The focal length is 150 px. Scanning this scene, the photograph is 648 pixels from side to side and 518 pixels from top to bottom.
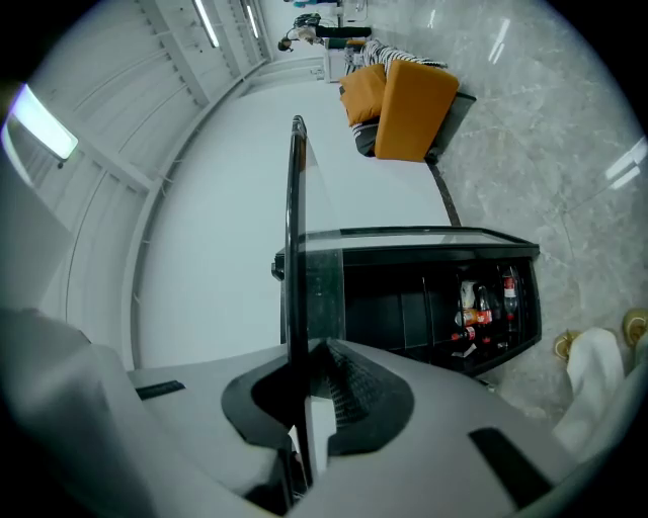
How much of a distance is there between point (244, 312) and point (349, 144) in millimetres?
1385

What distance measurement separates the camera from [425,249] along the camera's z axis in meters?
0.348

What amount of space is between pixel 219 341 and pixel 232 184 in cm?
110.6

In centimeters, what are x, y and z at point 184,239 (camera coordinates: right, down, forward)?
(-107.9, -16.8, 92.7)

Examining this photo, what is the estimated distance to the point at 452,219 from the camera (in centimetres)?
82.0

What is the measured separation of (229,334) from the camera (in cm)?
73.9

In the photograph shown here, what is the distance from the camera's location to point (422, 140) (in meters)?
0.765

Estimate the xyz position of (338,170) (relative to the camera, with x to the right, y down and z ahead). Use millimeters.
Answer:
(97, -622, 951)

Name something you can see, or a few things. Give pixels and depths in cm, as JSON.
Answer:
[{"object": "shelf", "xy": [405, 304], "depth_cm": 63.0}, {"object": "fridge", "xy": [424, 292], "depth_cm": 62.3}]

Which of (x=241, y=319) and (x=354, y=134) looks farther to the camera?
(x=354, y=134)

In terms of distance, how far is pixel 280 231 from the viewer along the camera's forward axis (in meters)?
0.867

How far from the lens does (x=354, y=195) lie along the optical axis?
89.3 centimetres

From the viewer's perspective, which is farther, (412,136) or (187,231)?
(187,231)

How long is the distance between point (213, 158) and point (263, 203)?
974mm

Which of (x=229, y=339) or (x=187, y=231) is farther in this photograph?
(x=187, y=231)

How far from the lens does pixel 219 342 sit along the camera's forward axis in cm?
73.0

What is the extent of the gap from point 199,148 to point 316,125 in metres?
1.402

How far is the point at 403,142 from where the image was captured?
2.649 feet
